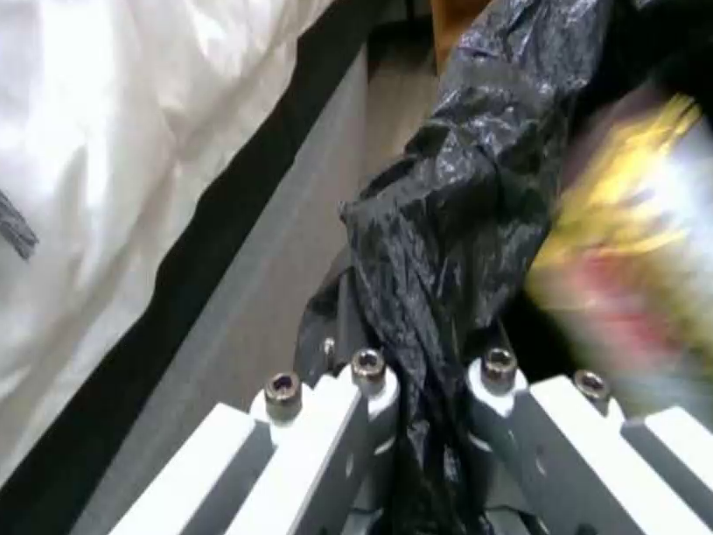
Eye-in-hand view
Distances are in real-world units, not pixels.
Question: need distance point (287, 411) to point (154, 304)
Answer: About 32.1 cm, straight-line.

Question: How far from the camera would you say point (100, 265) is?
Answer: About 28.4 cm from the camera.

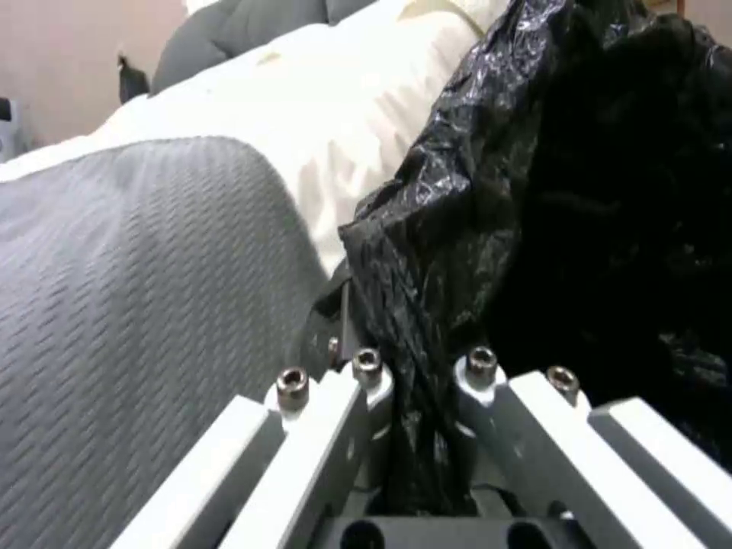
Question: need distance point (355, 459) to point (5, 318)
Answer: About 17.9 cm, straight-line.

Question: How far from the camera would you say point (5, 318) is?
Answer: About 16.6 cm from the camera.

